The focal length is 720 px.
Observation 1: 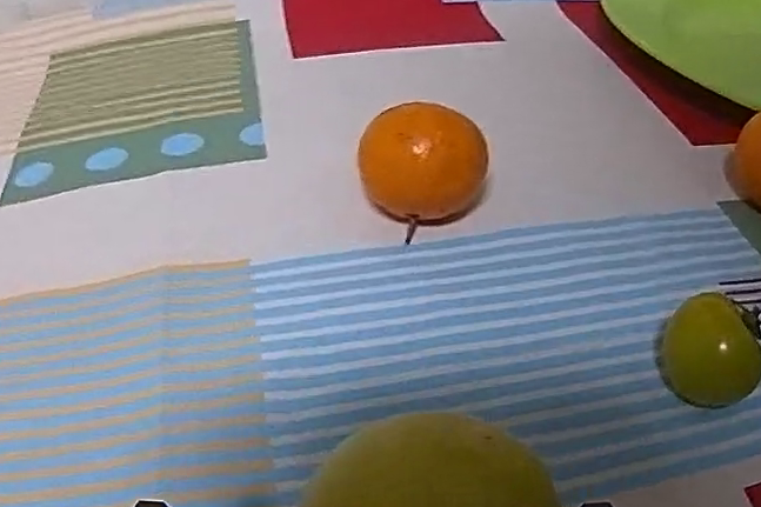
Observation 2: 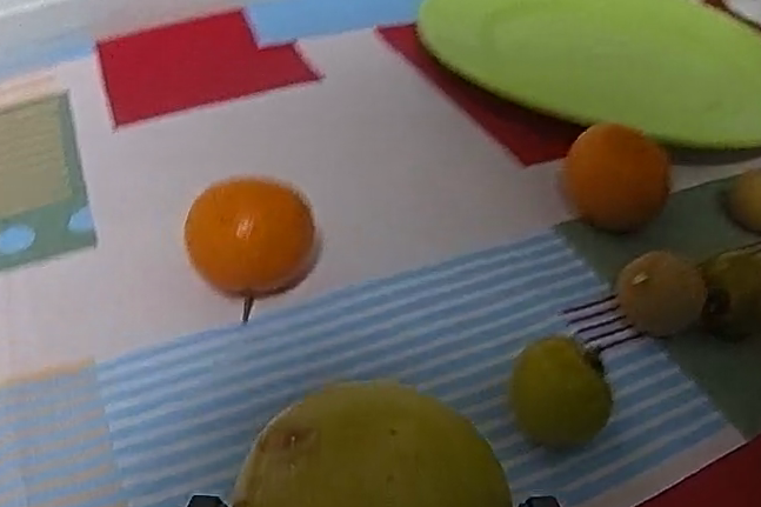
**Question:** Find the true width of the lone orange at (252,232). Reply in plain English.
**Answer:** 4.1 cm or so.

